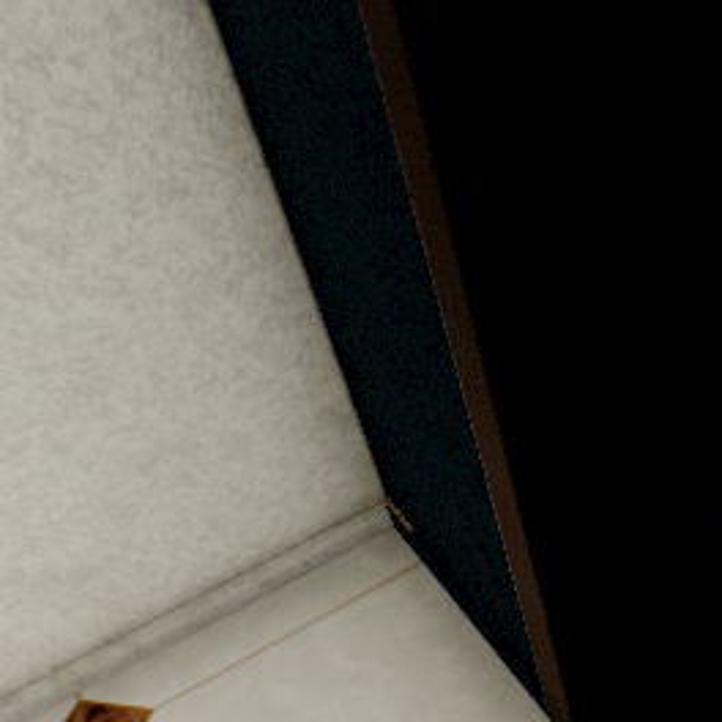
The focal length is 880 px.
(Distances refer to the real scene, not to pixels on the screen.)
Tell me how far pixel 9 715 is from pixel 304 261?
94 cm

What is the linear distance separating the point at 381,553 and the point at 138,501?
1.49 ft

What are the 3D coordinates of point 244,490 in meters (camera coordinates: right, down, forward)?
(-0.20, 0.24, 1.59)

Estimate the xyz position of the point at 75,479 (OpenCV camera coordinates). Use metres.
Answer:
(-0.45, 0.20, 1.47)

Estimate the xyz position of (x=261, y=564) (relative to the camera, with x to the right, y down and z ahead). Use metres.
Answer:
(-0.18, 0.39, 1.65)

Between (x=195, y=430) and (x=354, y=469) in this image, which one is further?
(x=354, y=469)

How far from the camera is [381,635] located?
148 cm

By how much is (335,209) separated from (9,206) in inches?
18.1

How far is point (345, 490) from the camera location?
1672 millimetres

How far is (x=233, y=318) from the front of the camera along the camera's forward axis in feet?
4.81

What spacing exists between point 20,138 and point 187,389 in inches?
17.2

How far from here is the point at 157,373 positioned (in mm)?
1453

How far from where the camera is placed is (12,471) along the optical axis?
1.42 metres

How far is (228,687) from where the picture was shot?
1.49m

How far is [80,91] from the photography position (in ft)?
4.18

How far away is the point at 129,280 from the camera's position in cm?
139

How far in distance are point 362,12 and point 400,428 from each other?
28.7 inches

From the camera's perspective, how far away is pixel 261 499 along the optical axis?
5.28 feet

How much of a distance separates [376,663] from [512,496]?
648mm
